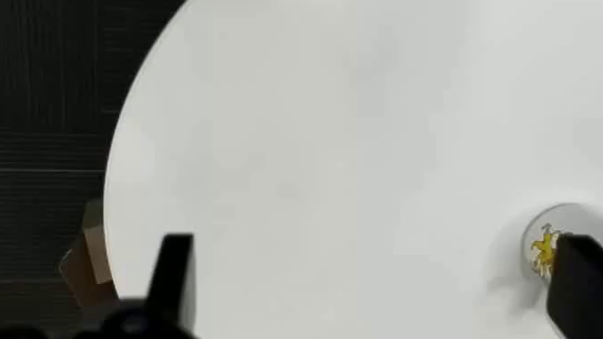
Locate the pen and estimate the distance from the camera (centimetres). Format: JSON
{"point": null, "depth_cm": null}
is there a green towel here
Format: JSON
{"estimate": false}
